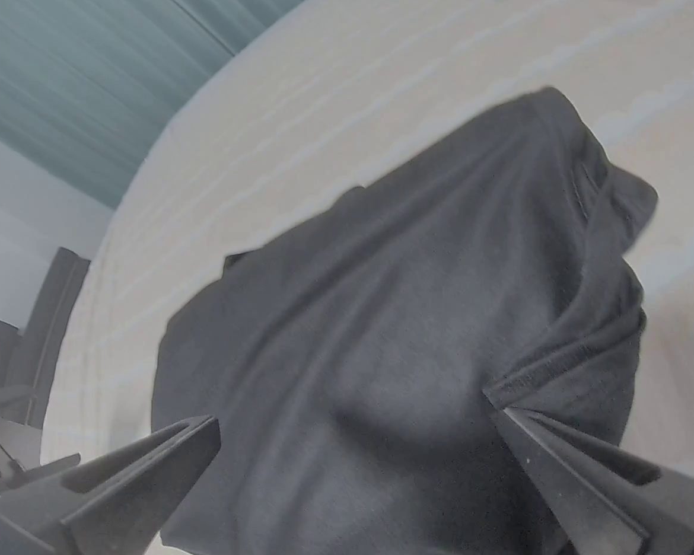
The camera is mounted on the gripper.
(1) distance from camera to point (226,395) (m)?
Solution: 0.161
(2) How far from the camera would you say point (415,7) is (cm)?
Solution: 30.6
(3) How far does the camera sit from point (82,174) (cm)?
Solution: 172.3
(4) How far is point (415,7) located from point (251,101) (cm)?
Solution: 31.1
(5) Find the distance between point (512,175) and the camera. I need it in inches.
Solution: 4.6
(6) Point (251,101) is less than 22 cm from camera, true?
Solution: no
